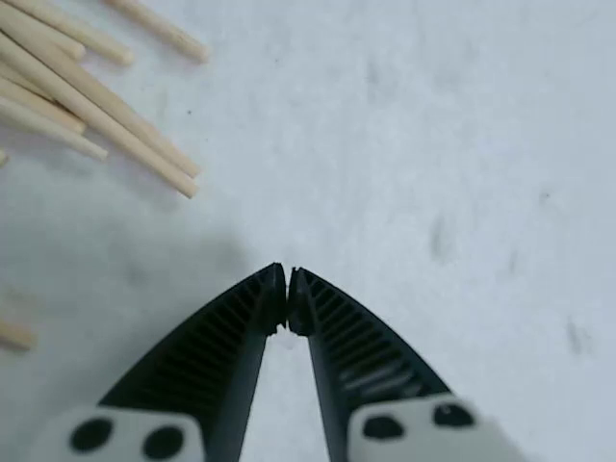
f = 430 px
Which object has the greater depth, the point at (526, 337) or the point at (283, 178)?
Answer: point at (526, 337)
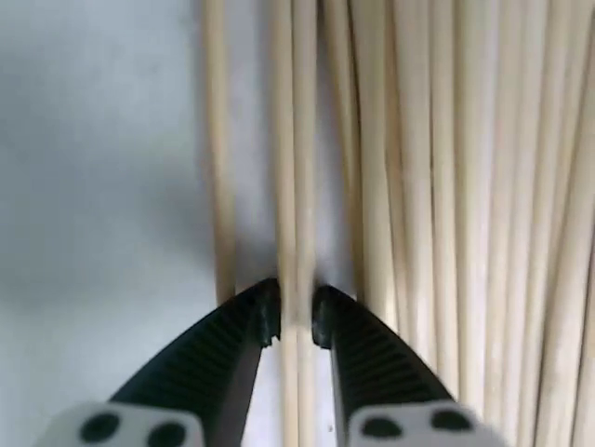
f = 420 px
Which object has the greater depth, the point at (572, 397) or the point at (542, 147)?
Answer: point at (572, 397)
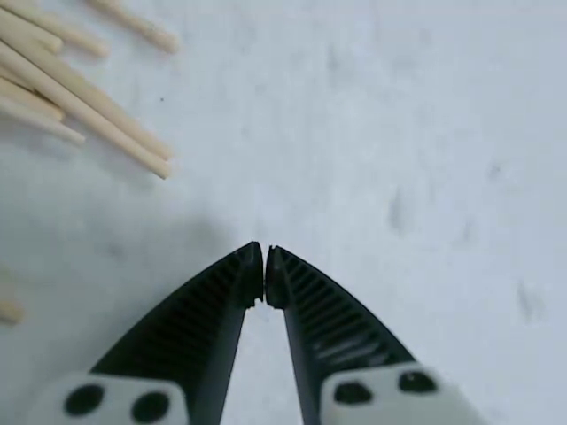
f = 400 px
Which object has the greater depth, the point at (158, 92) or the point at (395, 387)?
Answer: point at (158, 92)
